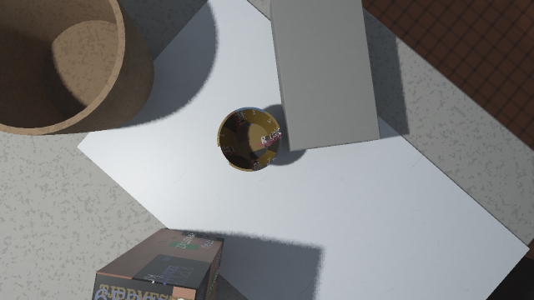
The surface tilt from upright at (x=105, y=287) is 90°.
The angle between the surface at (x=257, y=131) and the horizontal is 1°.
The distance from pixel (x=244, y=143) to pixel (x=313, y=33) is 11.2 cm.
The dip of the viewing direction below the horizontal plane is 89°.
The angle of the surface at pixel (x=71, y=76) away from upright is 90°.
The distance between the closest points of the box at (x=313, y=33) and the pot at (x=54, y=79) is 10.4 cm.
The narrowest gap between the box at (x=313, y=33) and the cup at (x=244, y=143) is 0.5 cm.
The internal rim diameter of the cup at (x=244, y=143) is 4.8 cm.
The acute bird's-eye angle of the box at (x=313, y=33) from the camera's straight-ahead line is 8°.
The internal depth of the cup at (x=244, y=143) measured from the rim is 4.1 cm.
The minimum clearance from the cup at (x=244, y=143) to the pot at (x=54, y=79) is 7.0 cm.
